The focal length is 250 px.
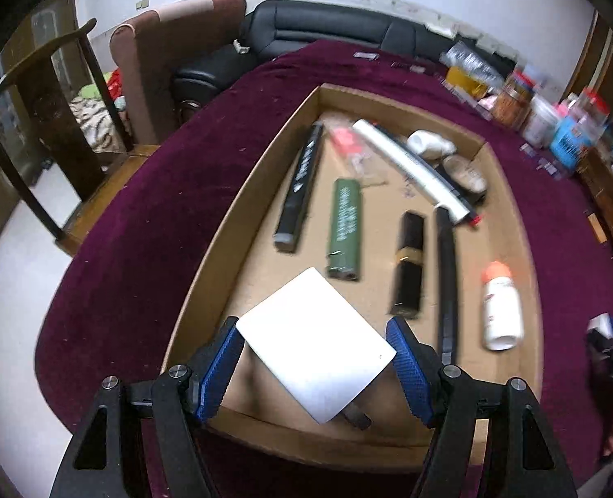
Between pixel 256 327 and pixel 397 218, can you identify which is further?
pixel 397 218

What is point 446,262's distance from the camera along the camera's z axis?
152 mm

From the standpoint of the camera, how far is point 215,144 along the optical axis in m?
0.214

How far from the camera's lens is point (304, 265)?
157 mm

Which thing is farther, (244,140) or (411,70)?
(411,70)

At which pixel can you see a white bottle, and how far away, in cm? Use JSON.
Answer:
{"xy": [502, 307], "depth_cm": 12.4}

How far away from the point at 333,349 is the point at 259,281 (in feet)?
0.222

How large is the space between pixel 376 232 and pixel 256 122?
0.173 meters

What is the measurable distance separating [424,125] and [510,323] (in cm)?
21.6

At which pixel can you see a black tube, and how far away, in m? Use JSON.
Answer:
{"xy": [410, 263], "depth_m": 0.144}

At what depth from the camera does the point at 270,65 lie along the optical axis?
1.090 feet

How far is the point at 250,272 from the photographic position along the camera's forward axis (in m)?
0.153

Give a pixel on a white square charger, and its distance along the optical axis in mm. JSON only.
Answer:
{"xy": [312, 348], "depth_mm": 101}

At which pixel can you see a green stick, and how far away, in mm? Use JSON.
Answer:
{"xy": [344, 230], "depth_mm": 158}

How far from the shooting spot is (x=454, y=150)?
23.1cm

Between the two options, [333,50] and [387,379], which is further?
[333,50]

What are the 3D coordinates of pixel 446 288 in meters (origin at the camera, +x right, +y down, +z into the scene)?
(0.091, 0.025, 0.143)

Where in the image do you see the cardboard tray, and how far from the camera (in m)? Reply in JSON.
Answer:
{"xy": [246, 201], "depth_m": 0.147}

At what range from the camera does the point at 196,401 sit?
0.199ft

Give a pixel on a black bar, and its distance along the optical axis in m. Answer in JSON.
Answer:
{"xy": [299, 185], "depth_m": 0.175}

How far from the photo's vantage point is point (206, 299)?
0.389 feet

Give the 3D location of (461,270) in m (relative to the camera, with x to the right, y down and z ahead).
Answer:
(0.117, 0.016, 0.164)

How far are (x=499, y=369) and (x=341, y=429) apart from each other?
0.119 meters
